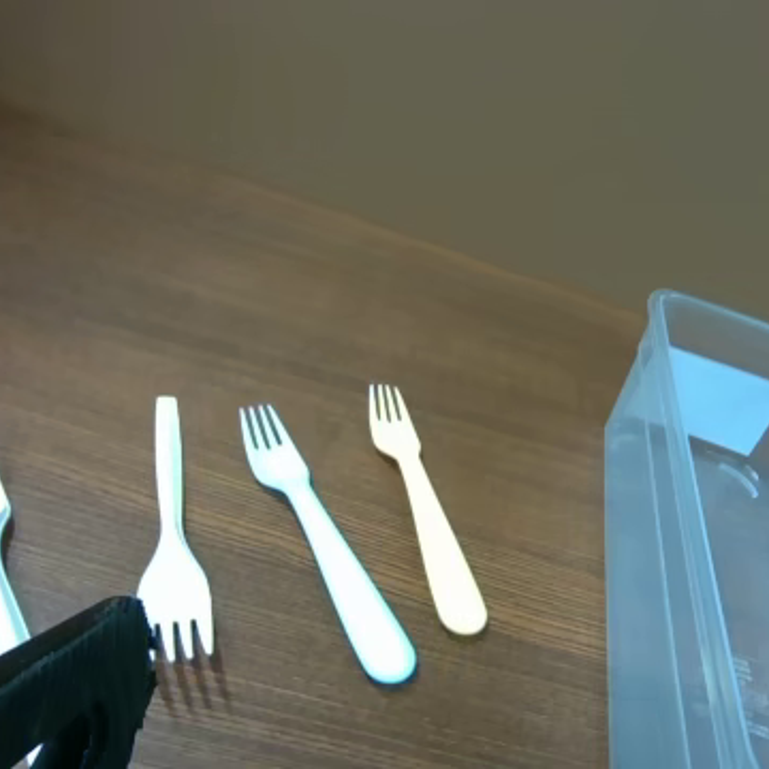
Q: Estimate how much forward motion is left before the fingertips come level with the white fork located at (383, 648). (Unit: cm) Use a full sentence.
A: Along where the gripper points, the separation between its tips and the white fork located at (383, 648) is 12.8 centimetres.
Q: I'm trying to aim at the white fork located at (383, 648) — tell me the sideways and up/down shift. (Unit: cm) Use a full sentence.
A: To center the white fork located at (383, 648) on the tool axis, the gripper moves 4.1 centimetres left and 13.9 centimetres down.
